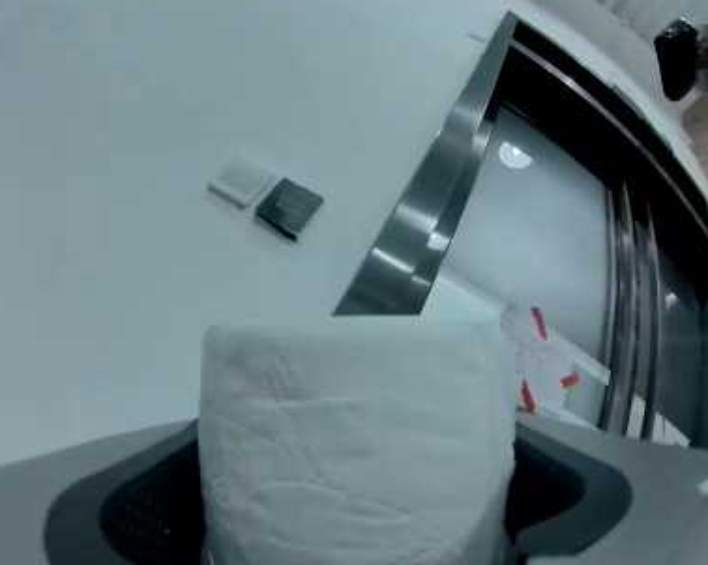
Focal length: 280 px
Between the spot at pixel (369, 300) and the spot at pixel (368, 146), the nearer to the camera turns out to be the spot at pixel (369, 300).
Between the spot at pixel (135, 298) and the spot at pixel (115, 135), the one that lies farther from the camera is the spot at pixel (115, 135).
In this image, the depth of the spot at pixel (540, 408) is roughly 63 cm.
The vector from the spot at pixel (137, 163) to the spot at pixel (368, 146) has a length of 45 cm.
The distance between the lens and the spot at pixel (349, 133) is 54 cm.
The spot at pixel (137, 163) sits 43 cm from the camera.
